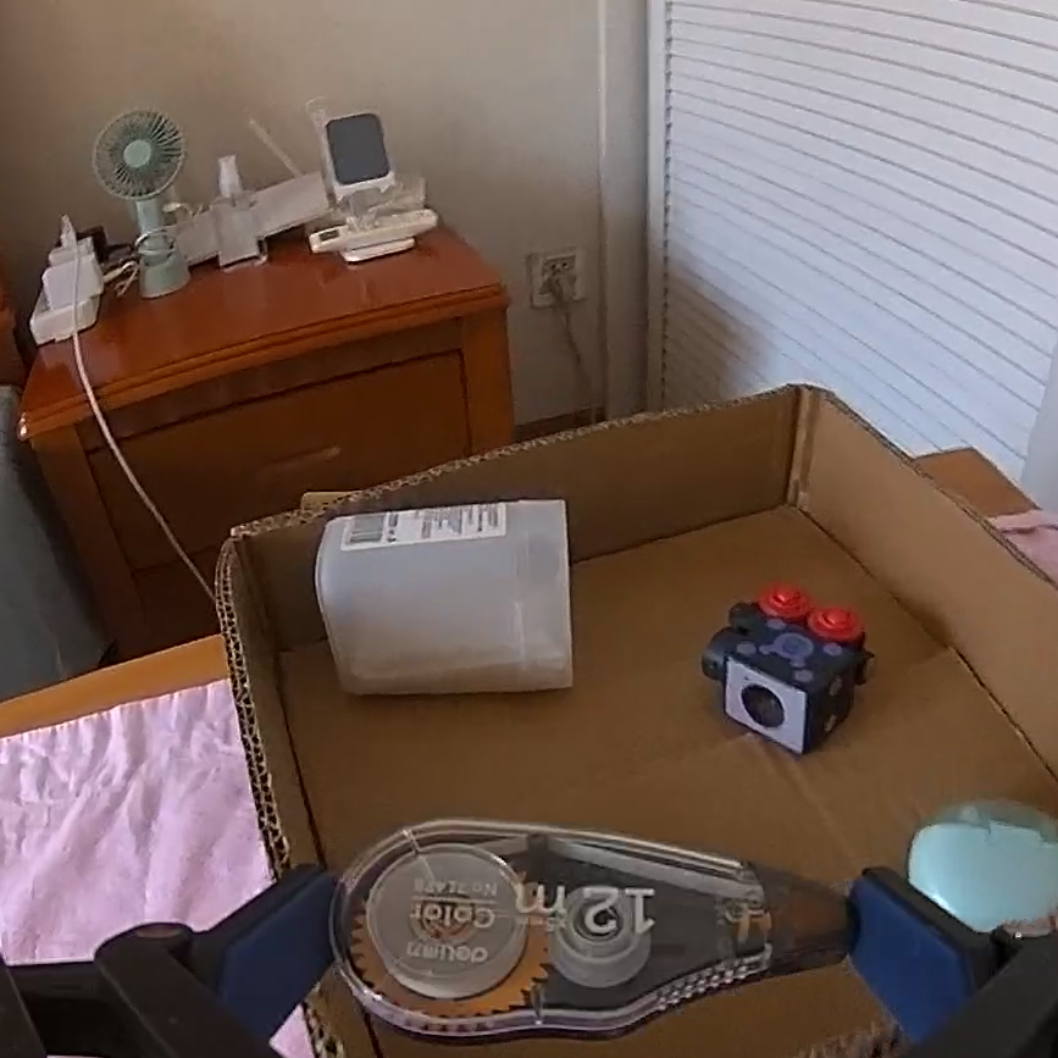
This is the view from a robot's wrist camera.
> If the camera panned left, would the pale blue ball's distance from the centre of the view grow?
yes
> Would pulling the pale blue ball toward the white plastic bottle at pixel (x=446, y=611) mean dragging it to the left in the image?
yes
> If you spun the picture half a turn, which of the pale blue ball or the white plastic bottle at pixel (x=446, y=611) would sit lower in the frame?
the white plastic bottle
